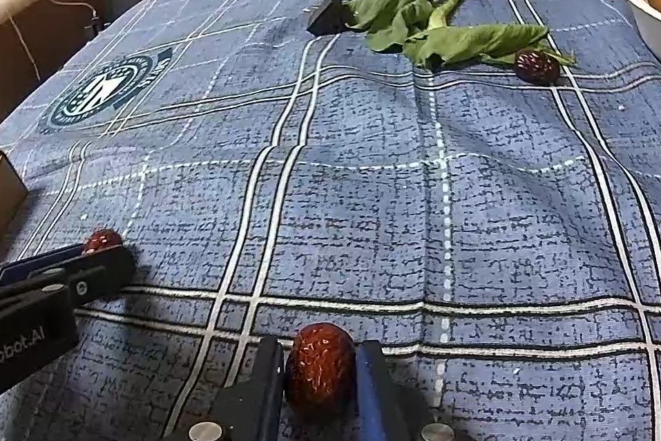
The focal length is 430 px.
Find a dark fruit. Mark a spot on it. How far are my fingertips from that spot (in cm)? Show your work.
Where the fingertips would meet: pixel (317, 358), depth ~ 12.9 cm
Dark fruit: pixel (322, 352), depth ~ 11.8 cm
Ahead = object depth - fingertip depth = 11.8 - 12.9 = -1.1 cm
Right of the fingertips ~ 0.1 cm
Down from the fingertips ~ -0.5 cm
Distance = sqrt(ahead**2 + right**2 + down**2) = sqrt((-1.1)**2 + 0.1**2 + (-0.5)**2) = 1.2 cm
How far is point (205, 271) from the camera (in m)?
0.173
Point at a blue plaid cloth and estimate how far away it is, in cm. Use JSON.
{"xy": [606, 265], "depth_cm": 12.6}
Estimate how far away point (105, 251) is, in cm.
16.4
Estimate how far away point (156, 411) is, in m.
0.135
